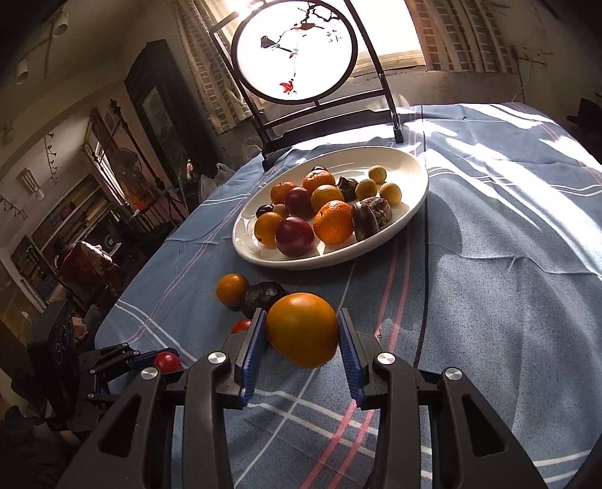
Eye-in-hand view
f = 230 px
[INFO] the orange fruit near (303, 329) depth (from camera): 4 inches.
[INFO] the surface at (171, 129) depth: 53 inches.
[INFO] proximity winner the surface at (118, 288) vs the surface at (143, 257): The surface at (118, 288).
